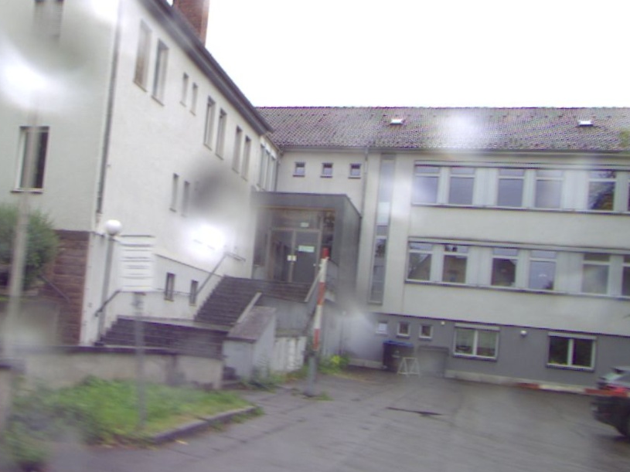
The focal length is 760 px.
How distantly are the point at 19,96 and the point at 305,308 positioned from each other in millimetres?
10906

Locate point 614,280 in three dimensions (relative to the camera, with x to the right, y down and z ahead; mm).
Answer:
(11914, 1824, 33982)

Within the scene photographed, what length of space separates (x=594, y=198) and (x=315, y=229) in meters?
13.4

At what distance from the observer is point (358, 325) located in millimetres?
35400

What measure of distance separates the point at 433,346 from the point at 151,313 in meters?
16.3

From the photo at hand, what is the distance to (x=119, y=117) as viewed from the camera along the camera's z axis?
1901 centimetres

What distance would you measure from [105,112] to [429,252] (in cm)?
2011

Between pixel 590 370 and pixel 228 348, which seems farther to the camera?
pixel 590 370

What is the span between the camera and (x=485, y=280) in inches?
1370

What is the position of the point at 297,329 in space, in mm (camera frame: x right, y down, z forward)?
(-554, 2781, 23753)

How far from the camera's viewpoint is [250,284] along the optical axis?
28.3m

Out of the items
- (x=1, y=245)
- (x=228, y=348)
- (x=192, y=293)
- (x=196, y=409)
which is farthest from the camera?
(x=192, y=293)

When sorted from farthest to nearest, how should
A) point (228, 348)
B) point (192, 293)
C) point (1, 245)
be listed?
point (192, 293) → point (228, 348) → point (1, 245)

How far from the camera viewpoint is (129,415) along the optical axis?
8.49 metres

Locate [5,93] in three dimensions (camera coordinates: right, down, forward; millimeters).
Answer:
(-7935, -3585, 18838)

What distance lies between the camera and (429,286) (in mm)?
35077

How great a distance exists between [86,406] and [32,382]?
1.86m

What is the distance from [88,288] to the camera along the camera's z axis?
1778 cm

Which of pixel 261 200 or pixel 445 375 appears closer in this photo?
pixel 261 200

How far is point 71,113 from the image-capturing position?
60.3ft

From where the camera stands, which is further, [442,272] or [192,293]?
[442,272]

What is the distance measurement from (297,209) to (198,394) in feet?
66.4

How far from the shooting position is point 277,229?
32.0 m
